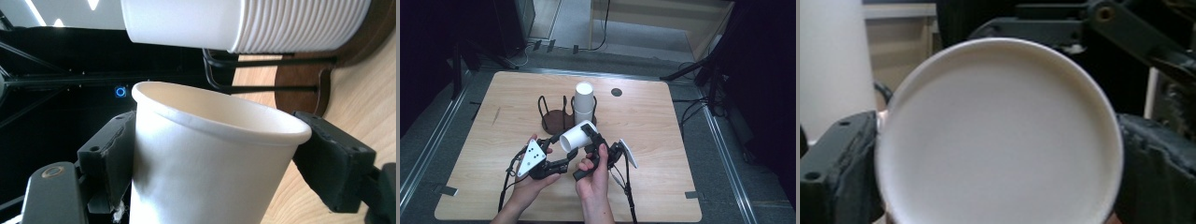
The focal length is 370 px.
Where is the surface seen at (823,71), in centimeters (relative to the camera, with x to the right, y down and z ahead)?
(-9.6, -2.3, 19.7)

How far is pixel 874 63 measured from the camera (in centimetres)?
173.0

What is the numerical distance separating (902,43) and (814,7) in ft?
5.610

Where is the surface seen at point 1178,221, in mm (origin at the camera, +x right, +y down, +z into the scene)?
(36, 22, 78)

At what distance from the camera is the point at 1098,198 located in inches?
3.51

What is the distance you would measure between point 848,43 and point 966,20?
1.411 metres

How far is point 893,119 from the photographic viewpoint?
8.9cm

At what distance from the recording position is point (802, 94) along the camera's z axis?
195mm

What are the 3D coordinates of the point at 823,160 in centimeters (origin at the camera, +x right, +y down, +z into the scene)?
(-3.6, 1.0, 7.3)

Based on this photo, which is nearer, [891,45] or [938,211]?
[938,211]

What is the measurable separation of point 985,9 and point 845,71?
1.390 meters

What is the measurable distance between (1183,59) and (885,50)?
1754mm

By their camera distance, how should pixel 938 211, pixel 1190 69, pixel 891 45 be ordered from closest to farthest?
pixel 938 211
pixel 1190 69
pixel 891 45

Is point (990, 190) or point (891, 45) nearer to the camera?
point (990, 190)

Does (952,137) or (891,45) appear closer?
(952,137)

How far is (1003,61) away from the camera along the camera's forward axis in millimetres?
92

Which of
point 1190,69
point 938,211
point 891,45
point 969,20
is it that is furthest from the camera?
point 891,45

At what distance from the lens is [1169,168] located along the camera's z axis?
0.081m

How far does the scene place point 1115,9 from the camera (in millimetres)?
130

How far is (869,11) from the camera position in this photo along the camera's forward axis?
1.620 metres

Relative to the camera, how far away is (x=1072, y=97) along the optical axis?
0.305 ft
